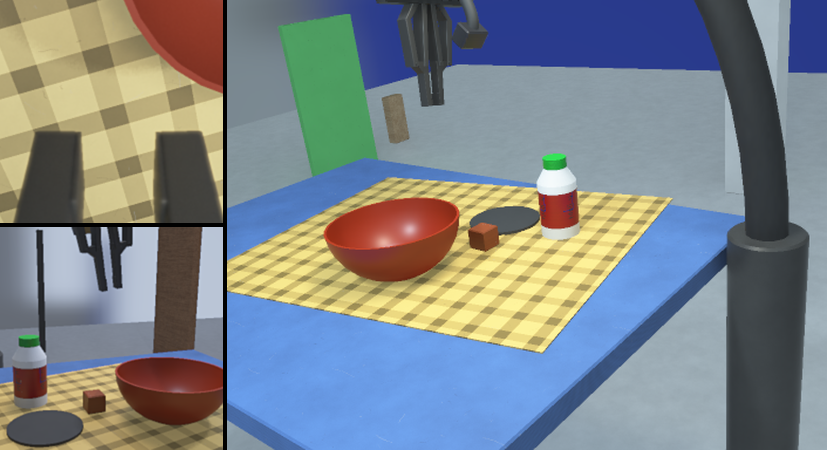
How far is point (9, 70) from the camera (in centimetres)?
28.5

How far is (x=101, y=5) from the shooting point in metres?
0.273

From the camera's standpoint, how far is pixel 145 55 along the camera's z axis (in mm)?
292

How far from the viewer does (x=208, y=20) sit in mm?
257

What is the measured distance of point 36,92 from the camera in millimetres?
295

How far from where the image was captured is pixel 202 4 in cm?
25.7

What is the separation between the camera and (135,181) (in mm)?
340

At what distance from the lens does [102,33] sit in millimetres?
281
